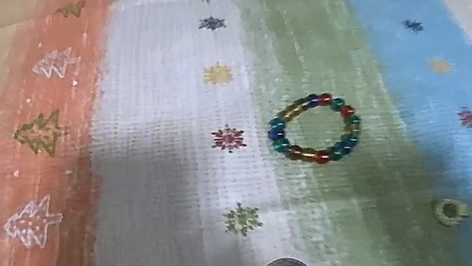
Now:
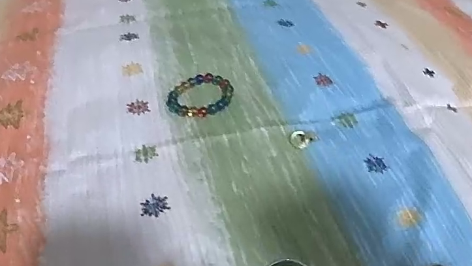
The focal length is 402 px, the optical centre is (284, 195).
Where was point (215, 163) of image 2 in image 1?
[344, 247]
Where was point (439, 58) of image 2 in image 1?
out of view
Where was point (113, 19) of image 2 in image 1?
out of view
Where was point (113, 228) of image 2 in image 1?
out of view
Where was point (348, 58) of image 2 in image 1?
out of view
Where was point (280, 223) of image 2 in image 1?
out of view
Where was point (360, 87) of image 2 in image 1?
out of view
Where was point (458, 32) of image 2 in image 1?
out of view
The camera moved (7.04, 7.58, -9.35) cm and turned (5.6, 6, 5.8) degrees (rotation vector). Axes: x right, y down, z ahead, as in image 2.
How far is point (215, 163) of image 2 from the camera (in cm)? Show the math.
Same point in image 1: (344, 247)
Lens distortion: small
Without the rotation = (344, 247) rotated by (-5.6, -6, -5.8) degrees = (309, 282)
Disparity in y = 282 - 163 = 119 px
Pixels from centre = 282 - 195 = 87 px
Depth = (focal length * move down - pixels from centre * move ahead) / disparity = (402 * 7.58 - 87 * (-9.35)) / 119 = (3047.16 - (-813.45)) / 119 = 3860.61 / 119 = 32.4 cm
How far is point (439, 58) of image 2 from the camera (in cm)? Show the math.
Same point in image 1: out of view, so can't triangulate
Depth by eye ~ 48.6 cm
